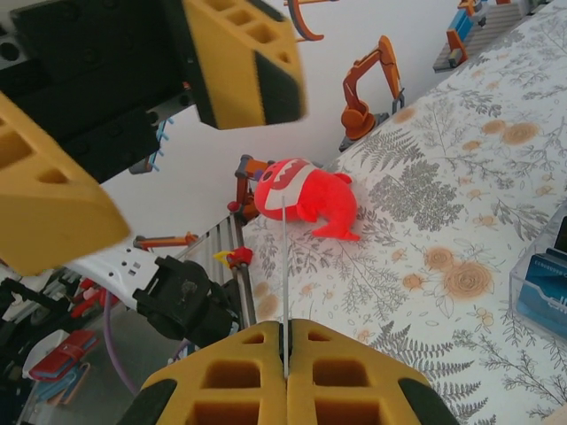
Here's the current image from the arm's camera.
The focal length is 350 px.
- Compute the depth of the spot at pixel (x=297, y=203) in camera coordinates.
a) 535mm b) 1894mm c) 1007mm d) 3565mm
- a) 535mm
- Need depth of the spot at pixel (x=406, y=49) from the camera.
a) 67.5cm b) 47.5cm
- a) 67.5cm
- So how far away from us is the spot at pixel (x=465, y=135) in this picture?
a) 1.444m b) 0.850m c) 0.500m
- c) 0.500m
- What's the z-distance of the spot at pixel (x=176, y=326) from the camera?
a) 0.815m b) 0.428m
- b) 0.428m
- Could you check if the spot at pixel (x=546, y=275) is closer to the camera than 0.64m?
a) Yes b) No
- a) Yes
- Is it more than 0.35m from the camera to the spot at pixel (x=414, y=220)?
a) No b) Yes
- b) Yes
